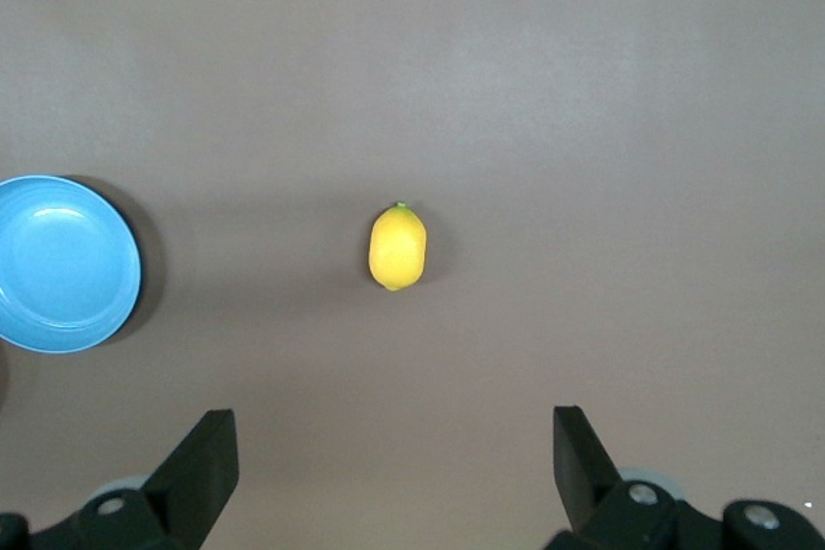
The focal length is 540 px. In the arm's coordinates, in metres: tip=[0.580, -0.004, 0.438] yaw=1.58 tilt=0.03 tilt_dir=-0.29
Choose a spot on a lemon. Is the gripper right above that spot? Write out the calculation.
Lemon: at (398, 231)
Going straight down, the gripper lands at: (421, 220)
Gap right in the image: about -0.022 m
Gap up in the image: about -0.008 m
Image right, in the arm's axes = (cos(yaw), sin(yaw)) = (cos(1.58), sin(1.58)) = (-0.009, 1.000)
Image up, in the arm's axes = (-sin(yaw), cos(yaw)) = (-1.000, -0.009)
Move = gap right * image right + gap up * image up = -0.022 * (-0.009, 1.000) + (-0.008) * (-1.000, -0.009) = (0.008, -0.022) m
New position = tip + move = (0.580, -0.004) + (0.008, -0.022) = (0.588, -0.026) m
Distance to move = sqrt(0.008^2 + (-0.022)^2) = 0.023 m
Lined up (within 0.02 m)? 0.023 >= 0.02, so no
